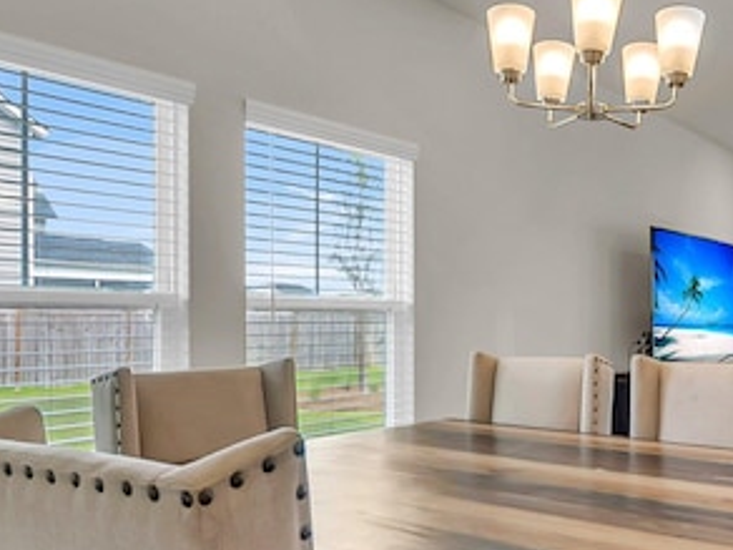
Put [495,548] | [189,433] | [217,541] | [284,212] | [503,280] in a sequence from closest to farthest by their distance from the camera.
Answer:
1. [217,541]
2. [495,548]
3. [189,433]
4. [284,212]
5. [503,280]

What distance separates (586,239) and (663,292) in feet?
2.72

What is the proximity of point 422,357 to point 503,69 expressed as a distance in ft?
5.45

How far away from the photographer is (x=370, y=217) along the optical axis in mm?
3385

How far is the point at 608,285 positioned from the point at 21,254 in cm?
334

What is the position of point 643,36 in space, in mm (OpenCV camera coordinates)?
(1482, -1280, 3821)

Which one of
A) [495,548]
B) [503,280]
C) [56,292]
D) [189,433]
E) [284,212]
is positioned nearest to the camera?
[495,548]

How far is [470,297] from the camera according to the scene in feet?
12.1

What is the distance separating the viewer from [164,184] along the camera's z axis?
2758 millimetres

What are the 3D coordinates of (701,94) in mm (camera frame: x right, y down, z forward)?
(2257, -1231, 4733)

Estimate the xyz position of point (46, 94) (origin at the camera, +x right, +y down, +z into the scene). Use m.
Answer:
(-0.92, -0.53, 2.54)

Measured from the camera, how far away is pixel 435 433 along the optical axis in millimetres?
2280

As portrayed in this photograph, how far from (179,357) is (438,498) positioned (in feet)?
4.86

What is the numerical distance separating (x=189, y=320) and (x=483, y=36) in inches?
84.0

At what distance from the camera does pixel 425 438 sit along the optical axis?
220 cm

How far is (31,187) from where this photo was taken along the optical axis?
8.18ft

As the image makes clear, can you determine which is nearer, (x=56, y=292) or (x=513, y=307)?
(x=56, y=292)

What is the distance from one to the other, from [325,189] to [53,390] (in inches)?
49.5

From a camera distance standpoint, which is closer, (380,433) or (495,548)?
(495,548)

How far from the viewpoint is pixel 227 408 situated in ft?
7.13

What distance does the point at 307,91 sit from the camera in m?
3.11

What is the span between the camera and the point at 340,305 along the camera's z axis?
10.6 ft
